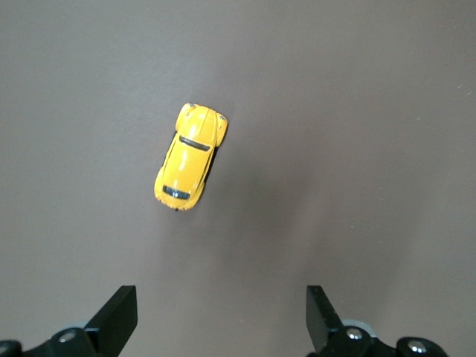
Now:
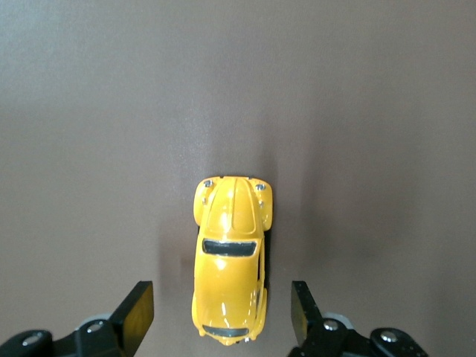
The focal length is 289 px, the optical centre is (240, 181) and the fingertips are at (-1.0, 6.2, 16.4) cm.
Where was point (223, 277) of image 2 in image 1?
[185, 157]
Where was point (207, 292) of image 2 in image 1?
[173, 164]
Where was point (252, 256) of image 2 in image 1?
[206, 152]
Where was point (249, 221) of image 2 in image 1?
[210, 134]
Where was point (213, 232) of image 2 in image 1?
[186, 133]
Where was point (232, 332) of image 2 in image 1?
[179, 194]
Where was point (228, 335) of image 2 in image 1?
[176, 196]
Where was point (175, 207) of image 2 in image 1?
[163, 115]
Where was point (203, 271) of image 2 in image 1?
[174, 151]
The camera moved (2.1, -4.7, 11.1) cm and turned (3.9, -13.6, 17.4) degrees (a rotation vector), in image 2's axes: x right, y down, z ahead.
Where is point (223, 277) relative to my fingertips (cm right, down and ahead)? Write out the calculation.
Match in image 1: (185, 157)
Lens distortion: small
Corrected for the turn = (185, 157) rotated by (-3.9, 13.6, -17.4) degrees = (252, 184)
Shift in y = 184 - 277 = -93 px
Pixels from centre = 184 - 181 = 3 px
Depth = (focal length * move down - pixels from centre * move ahead) / shift = (289 * (-4.7) - 3 * 11.1) / (-93) = (-1358.3 - 33.3) / (-93) = -1391.6 / (-93) = 15.0 cm
Right of the camera = (x - centre x) * depth / focal length = (223 - 240) * 15.0 / 289 = -0.9 cm
Down from the camera = (y - centre y) * depth / focal length = (277 - 181) * 15.0 / 289 = 5.0 cm
Offset = (right, down, depth) - fingertips = (-0.9, 5.0, 15.0) - (-1.0, 6.2, 16.4) = (0.1, -1.2, -1.4) cm
Between the fingers? maybe
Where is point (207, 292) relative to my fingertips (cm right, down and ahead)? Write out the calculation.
Match in image 1: (173, 164)
Lens distortion: small
Corrected for the turn = (173, 164) rotated by (-3.9, 13.6, -17.4) degrees = (243, 194)
Shift in y = 194 - 292 = -98 px
Pixels from centre = 194 - 181 = 13 px
Depth = (focal length * move down - pixels from centre * move ahead) / shift = (289 * (-4.7) - 13 * 11.1) / (-98) = (-1358.3 - 144.3) / (-98) = -1502.6 / (-98) = 15.3 cm
Right of the camera = (x - centre x) * depth / focal length = (207 - 240) * 15.3 / 289 = -1.7 cm
Down from the camera = (y - centre y) * depth / focal length = (292 - 181) * 15.3 / 289 = 5.9 cm
Offset = (right, down, depth) - fingertips = (-1.7, 5.9, 15.3) - (-1.0, 6.2, 16.4) = (-0.7, -0.3, -1.1) cm
Between the fingers? yes
